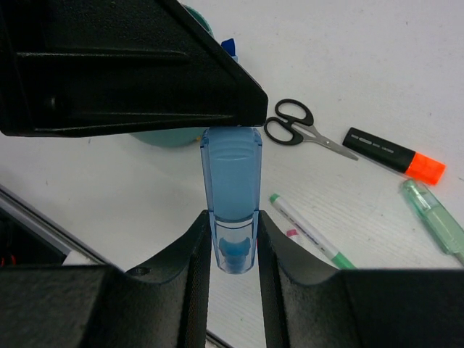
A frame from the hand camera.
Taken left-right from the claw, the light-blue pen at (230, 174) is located 0.2 cm to the left.
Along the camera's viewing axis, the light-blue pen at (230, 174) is 12.2 cm out.
